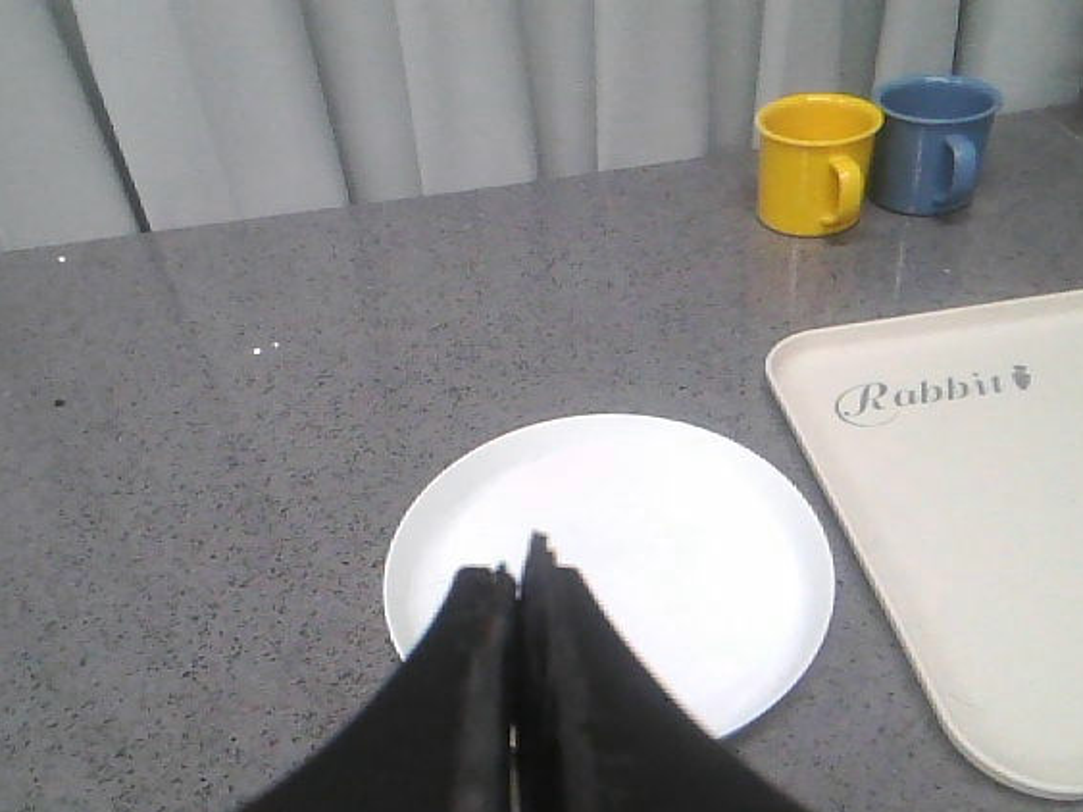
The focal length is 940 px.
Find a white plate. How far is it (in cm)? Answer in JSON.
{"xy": [703, 557], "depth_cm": 41.4}
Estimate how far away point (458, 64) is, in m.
0.659
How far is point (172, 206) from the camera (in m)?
0.705
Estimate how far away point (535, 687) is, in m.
0.099
